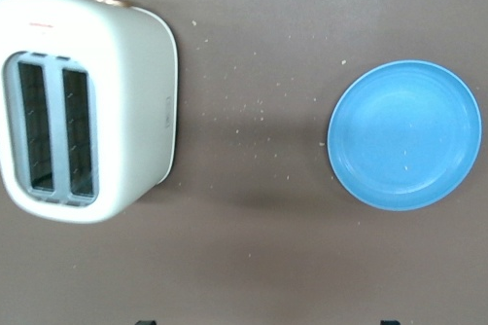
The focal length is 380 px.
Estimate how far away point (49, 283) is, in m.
0.62
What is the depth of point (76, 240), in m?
0.59
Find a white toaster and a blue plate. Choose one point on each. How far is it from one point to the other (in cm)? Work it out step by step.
White toaster: at (82, 70), depth ≈ 34.6 cm
Blue plate: at (403, 135), depth ≈ 50.6 cm
Difference across the image ≈ 34.6 cm
Depth difference = 50.6 - 34.6 = 16.0 cm
Straight-line distance = √(difference across the image² + depth difference²) = √(34.6² + 16.0²) = 38.1 cm
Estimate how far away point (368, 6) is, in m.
0.46
